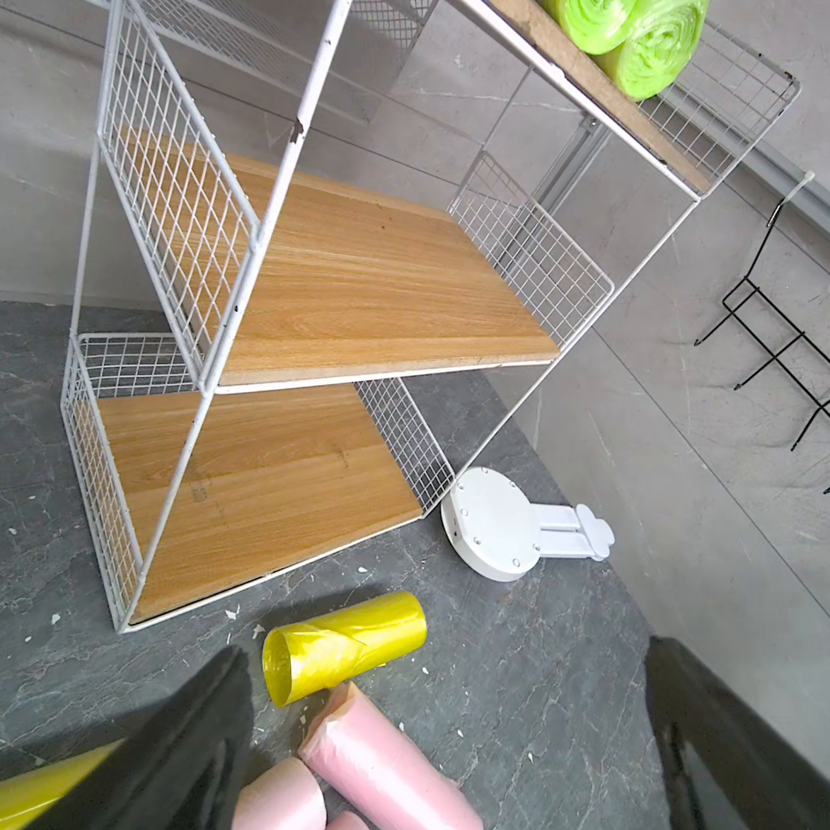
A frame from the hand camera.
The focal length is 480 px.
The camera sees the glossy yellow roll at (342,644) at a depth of 36.3 centimetres.
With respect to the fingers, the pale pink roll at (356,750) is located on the left.
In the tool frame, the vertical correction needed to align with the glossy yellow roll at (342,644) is 22.7 centimetres down.
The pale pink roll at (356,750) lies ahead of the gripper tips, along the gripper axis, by 13.3 centimetres.
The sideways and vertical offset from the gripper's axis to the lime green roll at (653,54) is 9.4 centimetres right and 12.5 centimetres up.
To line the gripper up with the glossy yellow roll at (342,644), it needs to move 8.3 centimetres left.
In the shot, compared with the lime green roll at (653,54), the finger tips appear lower.
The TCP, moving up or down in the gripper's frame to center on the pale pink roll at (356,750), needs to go 26.4 centimetres down.
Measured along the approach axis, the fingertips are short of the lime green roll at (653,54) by 20.3 centimetres.
